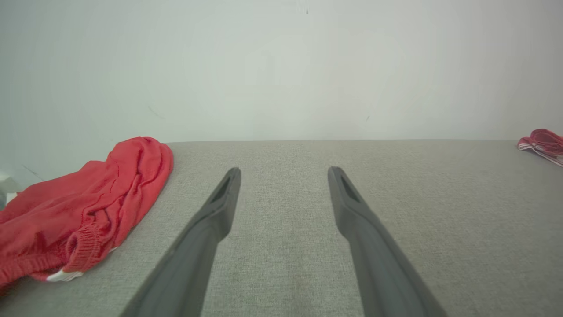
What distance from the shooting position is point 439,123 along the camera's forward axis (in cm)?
60.7

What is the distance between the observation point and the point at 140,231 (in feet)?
0.780

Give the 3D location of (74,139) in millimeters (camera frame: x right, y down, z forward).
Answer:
(-596, -81, 607)

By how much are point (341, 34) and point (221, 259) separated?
1.750ft

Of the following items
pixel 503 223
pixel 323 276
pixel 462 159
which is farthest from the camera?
pixel 462 159

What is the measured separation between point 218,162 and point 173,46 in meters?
0.346

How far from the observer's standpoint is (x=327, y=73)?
53.9 cm

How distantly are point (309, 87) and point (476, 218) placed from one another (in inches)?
17.21

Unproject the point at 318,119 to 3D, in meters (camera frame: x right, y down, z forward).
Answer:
(0.107, -0.133, 0.596)

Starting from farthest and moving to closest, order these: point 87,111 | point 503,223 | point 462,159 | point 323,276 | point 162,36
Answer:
point 87,111 > point 162,36 > point 462,159 > point 503,223 > point 323,276

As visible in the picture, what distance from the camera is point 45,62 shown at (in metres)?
0.508

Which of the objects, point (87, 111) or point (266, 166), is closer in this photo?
point (266, 166)

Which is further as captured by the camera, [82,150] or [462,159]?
[82,150]

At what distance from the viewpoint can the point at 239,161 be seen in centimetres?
35.9

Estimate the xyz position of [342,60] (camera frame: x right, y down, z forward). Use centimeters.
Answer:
(15.4, -26.3, 52.4)

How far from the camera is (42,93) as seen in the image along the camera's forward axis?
54.3 cm

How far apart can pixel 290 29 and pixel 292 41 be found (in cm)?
2.5

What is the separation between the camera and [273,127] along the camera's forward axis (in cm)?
60.3

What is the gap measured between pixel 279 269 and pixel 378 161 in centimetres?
24.6

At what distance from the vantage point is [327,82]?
0.548 m

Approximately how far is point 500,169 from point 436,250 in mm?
246

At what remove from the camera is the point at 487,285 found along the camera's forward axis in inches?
7.07

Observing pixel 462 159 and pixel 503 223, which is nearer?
pixel 503 223
